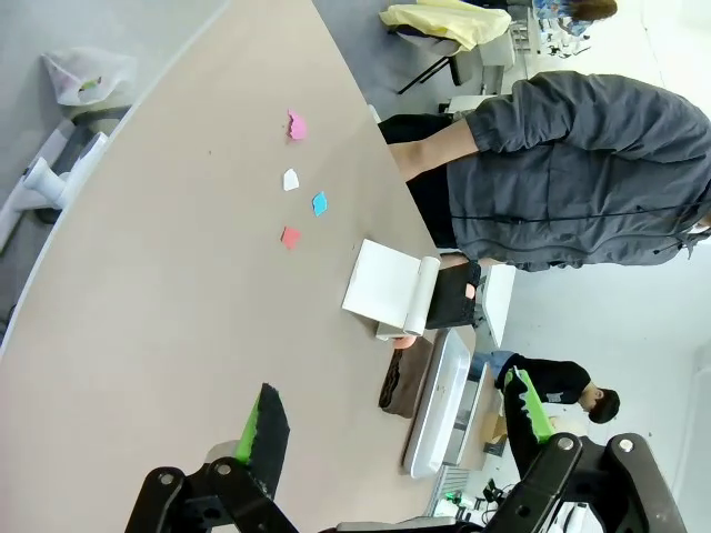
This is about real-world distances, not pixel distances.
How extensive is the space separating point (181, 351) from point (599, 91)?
2.370 ft

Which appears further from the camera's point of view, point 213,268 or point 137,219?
point 213,268

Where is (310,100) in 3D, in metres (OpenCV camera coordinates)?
(-0.057, -0.202, 0.400)

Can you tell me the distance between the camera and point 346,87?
0.450m

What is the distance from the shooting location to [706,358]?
2816 millimetres

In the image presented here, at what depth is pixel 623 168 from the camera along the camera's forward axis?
622 mm

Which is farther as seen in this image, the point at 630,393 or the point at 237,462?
the point at 630,393

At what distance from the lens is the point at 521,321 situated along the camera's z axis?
413.4cm

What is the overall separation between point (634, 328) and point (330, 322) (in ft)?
13.627

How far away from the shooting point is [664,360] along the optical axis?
3.234 meters

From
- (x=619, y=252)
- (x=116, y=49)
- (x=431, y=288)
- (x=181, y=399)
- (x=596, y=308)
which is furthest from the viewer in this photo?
(x=596, y=308)

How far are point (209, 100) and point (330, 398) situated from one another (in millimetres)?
390

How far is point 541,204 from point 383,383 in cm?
45.7

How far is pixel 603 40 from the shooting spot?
8.981ft

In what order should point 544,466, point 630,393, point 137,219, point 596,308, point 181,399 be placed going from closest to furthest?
point 544,466 → point 137,219 → point 181,399 → point 630,393 → point 596,308

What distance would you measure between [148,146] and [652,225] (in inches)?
32.76

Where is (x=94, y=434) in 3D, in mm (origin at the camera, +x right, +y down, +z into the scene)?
(-197, 109, 235)

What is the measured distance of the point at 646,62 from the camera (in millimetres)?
2629

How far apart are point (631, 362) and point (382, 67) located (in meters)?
3.577

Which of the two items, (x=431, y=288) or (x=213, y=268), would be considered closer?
(x=213, y=268)

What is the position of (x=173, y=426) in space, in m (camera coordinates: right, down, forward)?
(-0.162, 0.119, 0.302)

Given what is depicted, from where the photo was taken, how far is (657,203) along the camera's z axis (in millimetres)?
616

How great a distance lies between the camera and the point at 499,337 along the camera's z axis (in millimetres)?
1767
